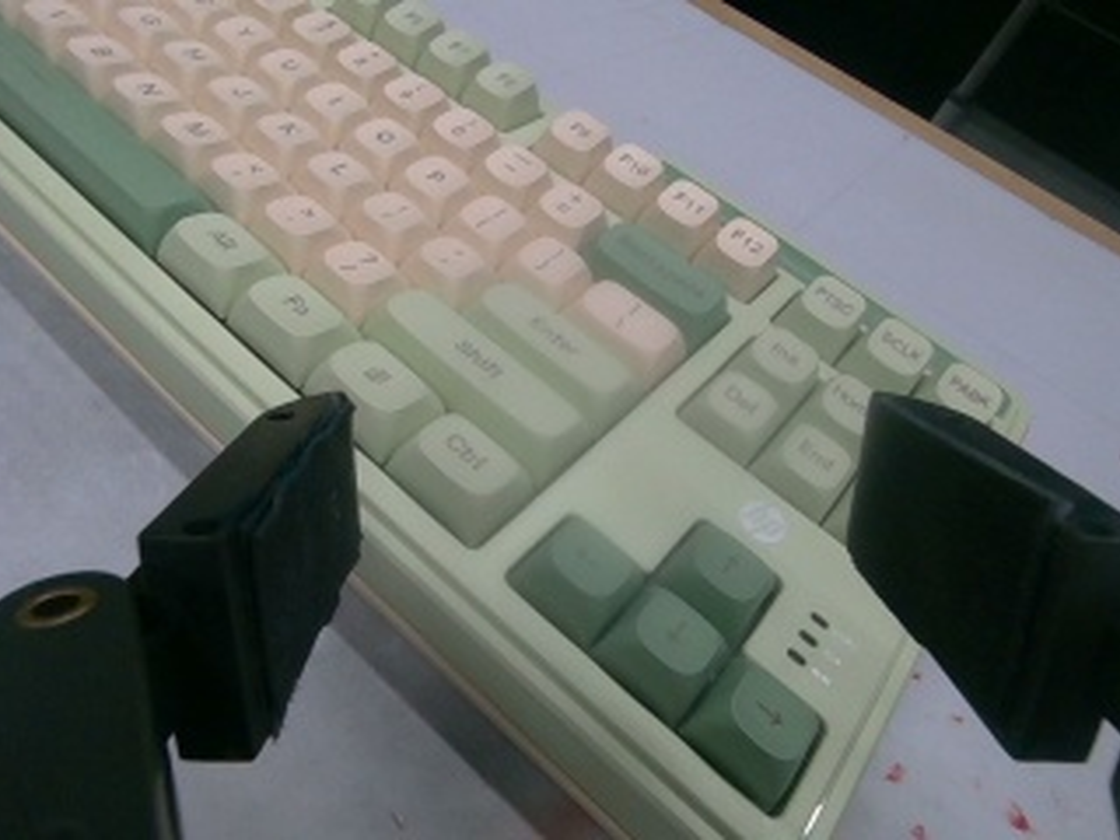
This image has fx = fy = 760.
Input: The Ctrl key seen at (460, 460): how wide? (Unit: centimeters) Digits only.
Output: 2.3
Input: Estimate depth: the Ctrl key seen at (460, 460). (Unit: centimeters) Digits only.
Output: 13.8
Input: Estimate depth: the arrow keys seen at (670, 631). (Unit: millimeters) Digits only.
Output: 126
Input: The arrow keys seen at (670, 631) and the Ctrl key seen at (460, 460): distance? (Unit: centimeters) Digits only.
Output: 4.7
